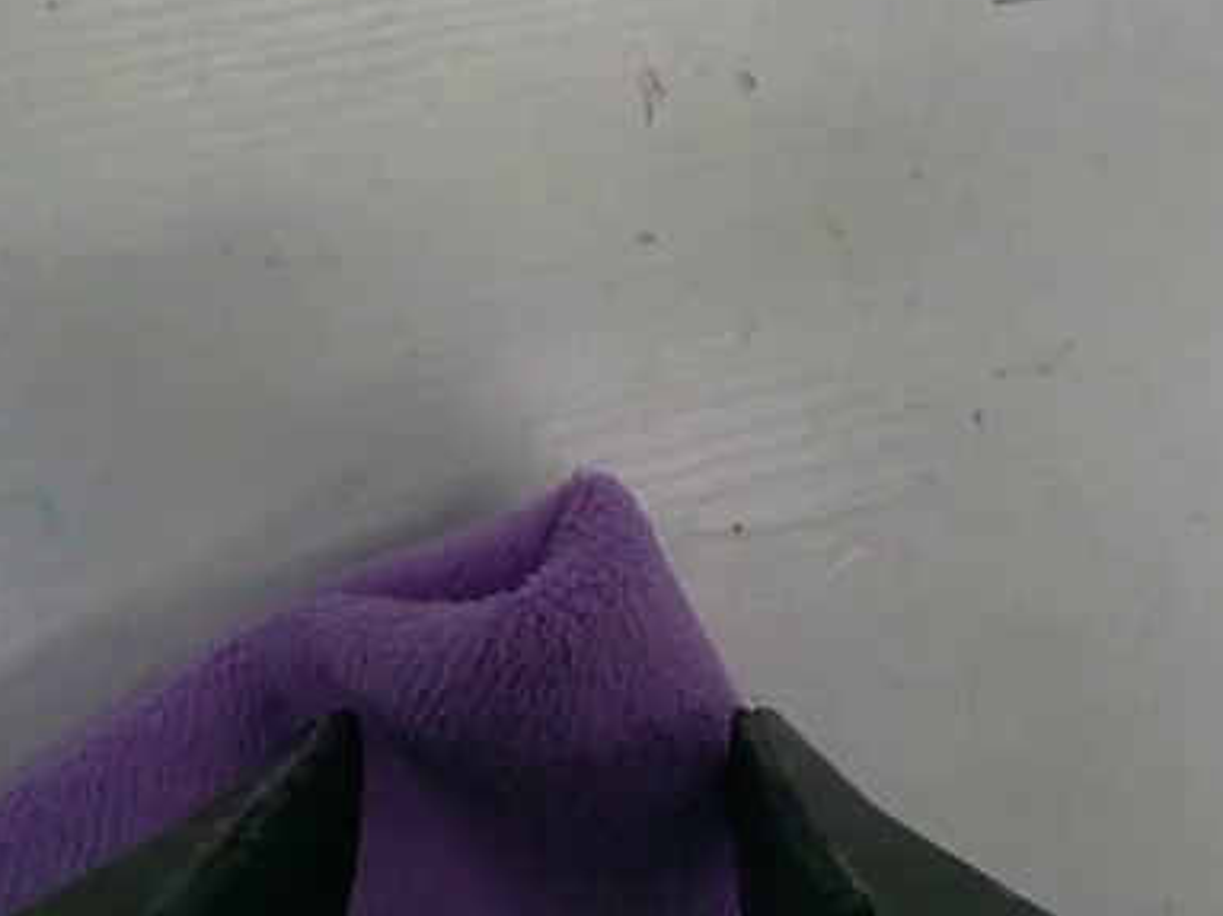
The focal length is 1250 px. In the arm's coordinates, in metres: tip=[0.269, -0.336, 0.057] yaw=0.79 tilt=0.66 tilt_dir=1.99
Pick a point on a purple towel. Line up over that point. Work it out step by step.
Purple towel: pixel (512, 601)
Spot straight below the gripper: (543, 717)
Gap right in the picture: about -0.002 m
Gap up in the picture: about 0.013 m
Picture right, in the arm's axes = (cos(yaw), sin(yaw)) = (cos(0.79), sin(0.79)) = (0.704, 0.710)
Picture up, in the arm's axes = (-sin(yaw), cos(yaw)) = (-0.710, 0.704)
Move = gap right * picture right + gap up * picture up = -0.002 * (0.704, 0.710) + 0.013 * (-0.710, 0.704) = (-0.011, 0.008) m
Target = tip + move = (0.269, -0.336) + (-0.011, 0.008) = (0.258, -0.328) m
Length of the move = sqrt((-0.011)^2 + 0.008^2) = 0.014 m
Lined up before moving (within 0.02 m)? 0.014 < 0.02, so yes
